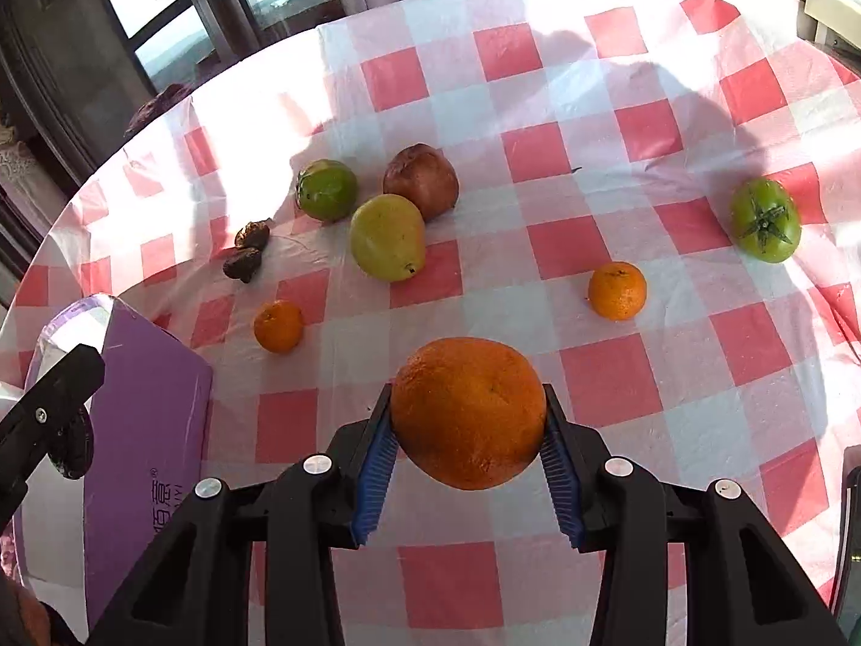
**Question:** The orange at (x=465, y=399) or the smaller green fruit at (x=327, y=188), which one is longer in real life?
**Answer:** the smaller green fruit

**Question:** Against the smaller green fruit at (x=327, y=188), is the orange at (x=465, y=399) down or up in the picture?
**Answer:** down

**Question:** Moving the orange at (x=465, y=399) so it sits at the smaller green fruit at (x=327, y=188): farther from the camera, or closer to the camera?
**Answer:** farther

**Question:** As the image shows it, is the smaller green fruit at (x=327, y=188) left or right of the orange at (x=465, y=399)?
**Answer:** left

